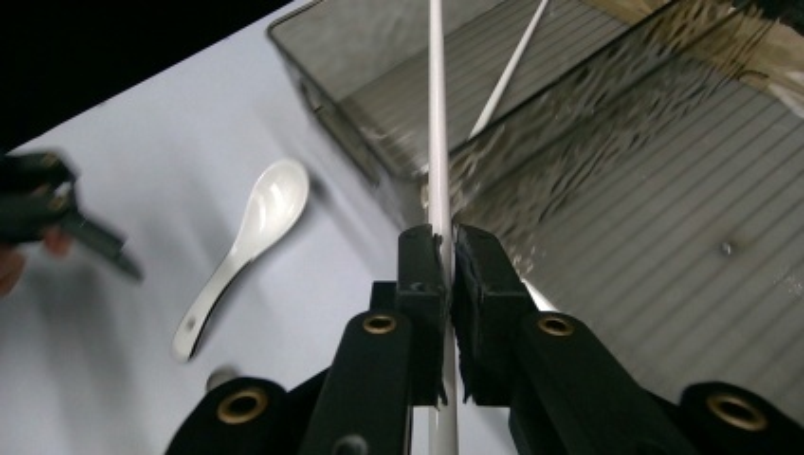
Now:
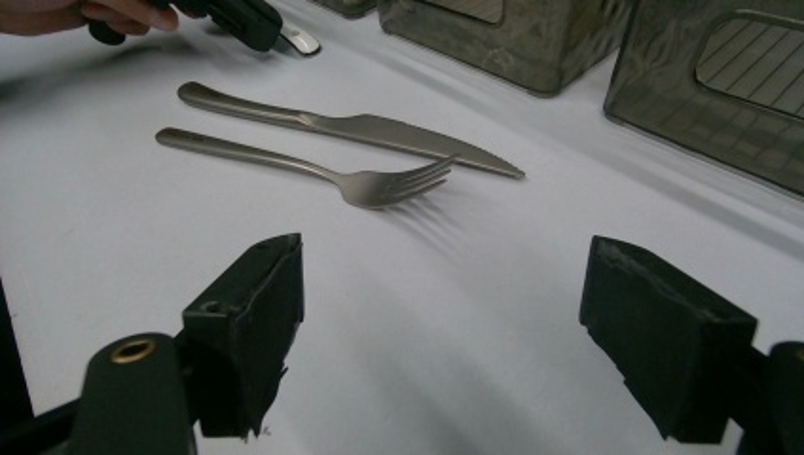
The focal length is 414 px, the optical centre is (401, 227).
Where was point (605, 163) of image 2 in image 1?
out of view
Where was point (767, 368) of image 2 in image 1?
on the gripper
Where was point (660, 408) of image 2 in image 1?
on the gripper
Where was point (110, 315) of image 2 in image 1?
out of view
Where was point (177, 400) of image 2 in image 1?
on the gripper
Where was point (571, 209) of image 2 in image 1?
out of view
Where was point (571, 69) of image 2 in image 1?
out of view
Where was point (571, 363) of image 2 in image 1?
out of view
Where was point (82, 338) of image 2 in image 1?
out of view
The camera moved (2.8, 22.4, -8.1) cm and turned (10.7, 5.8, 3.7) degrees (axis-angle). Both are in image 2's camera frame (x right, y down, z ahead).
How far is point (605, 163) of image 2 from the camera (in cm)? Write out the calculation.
Match in image 1: out of view, so can't triangulate
Depth by eye ≈ 19.0 cm
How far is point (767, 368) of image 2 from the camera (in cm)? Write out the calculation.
Match in image 1: it moves with the camera, so can't triangulate
Depth by eye ≈ 6.2 cm
